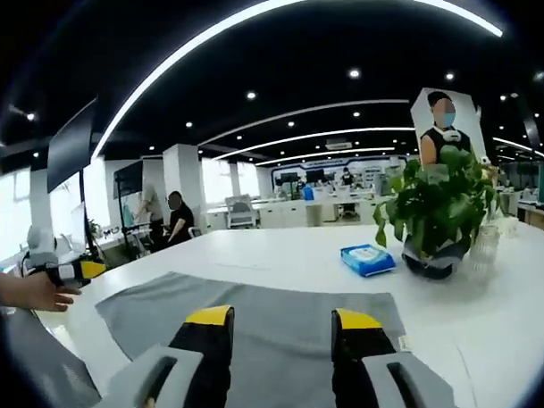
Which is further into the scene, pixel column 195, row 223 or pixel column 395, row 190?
That's pixel column 195, row 223.
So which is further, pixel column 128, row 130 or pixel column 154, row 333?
Pixel column 128, row 130.
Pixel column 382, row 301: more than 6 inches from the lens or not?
yes
